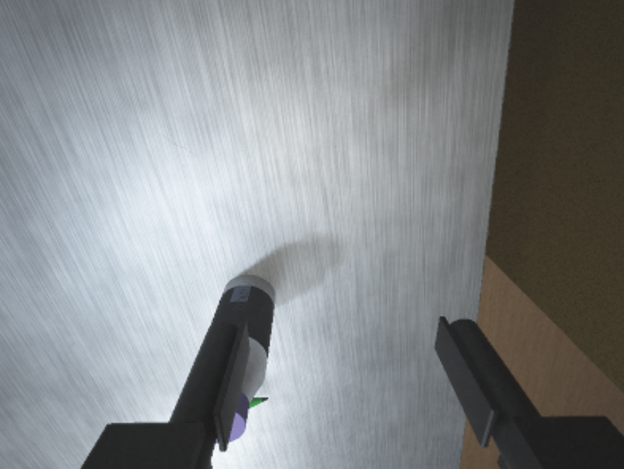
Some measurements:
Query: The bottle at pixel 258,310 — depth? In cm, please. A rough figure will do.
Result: approximately 24 cm
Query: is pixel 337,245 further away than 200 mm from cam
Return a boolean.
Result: true
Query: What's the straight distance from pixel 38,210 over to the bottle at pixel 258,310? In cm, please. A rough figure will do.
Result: approximately 17 cm
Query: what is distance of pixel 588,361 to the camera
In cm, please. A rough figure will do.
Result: approximately 143 cm
